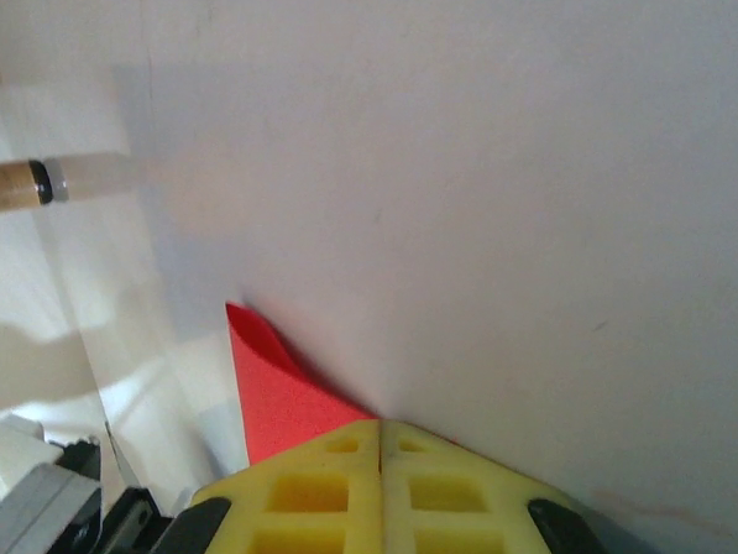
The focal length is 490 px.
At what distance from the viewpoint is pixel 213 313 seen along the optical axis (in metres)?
0.166

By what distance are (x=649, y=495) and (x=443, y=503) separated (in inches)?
1.14

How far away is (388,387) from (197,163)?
9.0cm

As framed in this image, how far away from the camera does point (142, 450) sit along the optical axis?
0.454 metres

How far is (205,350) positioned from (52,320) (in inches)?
23.16

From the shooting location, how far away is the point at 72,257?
0.479 meters

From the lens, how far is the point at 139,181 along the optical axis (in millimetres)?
197

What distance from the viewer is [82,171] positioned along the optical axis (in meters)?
0.298

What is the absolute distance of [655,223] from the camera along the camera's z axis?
0.155ft

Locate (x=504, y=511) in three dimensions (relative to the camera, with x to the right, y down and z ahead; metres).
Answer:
(0.017, 0.030, 0.062)

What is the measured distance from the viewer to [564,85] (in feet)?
0.166

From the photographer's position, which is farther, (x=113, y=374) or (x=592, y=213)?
(x=113, y=374)

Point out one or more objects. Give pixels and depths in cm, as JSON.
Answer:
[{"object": "red paper", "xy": [277, 401], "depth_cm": 11.6}]

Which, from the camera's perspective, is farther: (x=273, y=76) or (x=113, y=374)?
(x=113, y=374)

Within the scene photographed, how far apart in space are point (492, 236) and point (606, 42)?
2.6 cm

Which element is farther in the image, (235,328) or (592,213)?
(235,328)

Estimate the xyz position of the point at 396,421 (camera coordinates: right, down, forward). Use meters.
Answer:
(0.005, 0.027, 0.092)

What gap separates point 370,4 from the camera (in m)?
0.069
